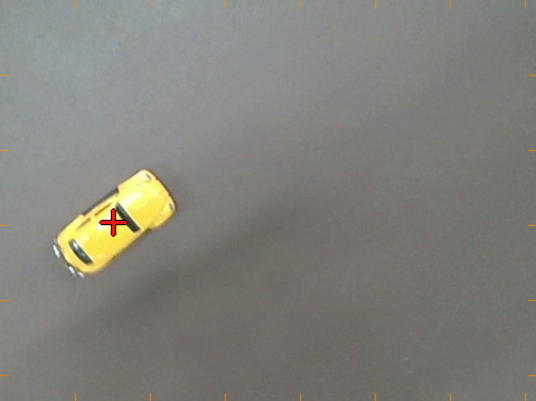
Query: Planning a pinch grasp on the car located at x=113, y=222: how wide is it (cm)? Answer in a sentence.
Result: The physical width of the car located at x=113, y=222 comes out to 4.4 centimeters.
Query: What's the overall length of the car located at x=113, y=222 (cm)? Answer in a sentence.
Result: The longest visible dimension of the car located at x=113, y=222 is 11.0 centimeters.
